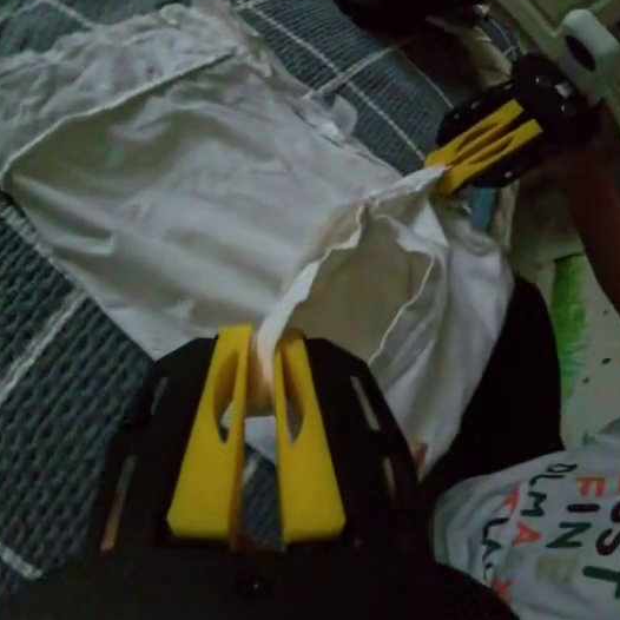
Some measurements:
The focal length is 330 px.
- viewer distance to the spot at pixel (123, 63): 21.8 cm.
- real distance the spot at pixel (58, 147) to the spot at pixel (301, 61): 29.8 cm.
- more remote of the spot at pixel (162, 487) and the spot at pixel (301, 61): The spot at pixel (301, 61).
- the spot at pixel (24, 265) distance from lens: 17.5 cm.
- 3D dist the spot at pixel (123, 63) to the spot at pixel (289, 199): 19.9 cm.
